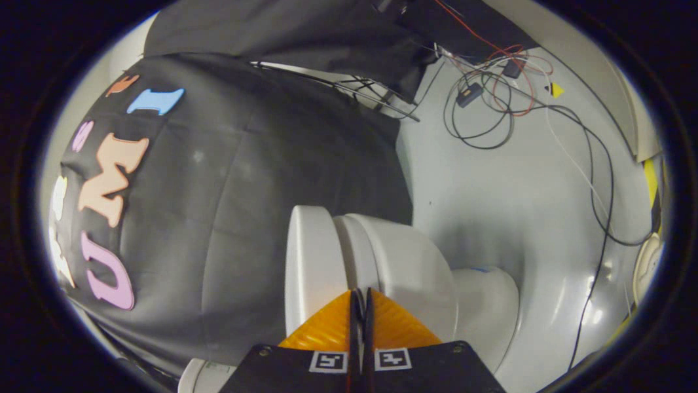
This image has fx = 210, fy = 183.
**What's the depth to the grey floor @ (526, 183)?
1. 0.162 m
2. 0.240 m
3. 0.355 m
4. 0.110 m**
3

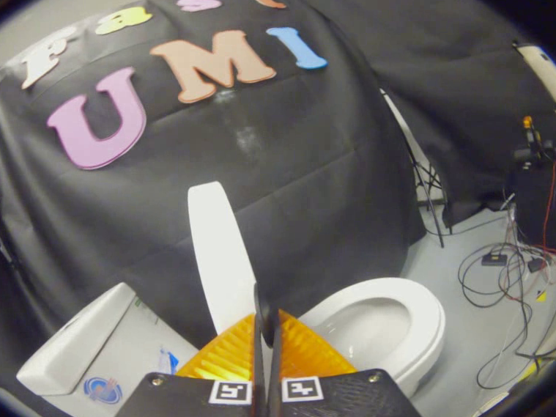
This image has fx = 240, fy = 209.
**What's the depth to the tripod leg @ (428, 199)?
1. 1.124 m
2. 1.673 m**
1

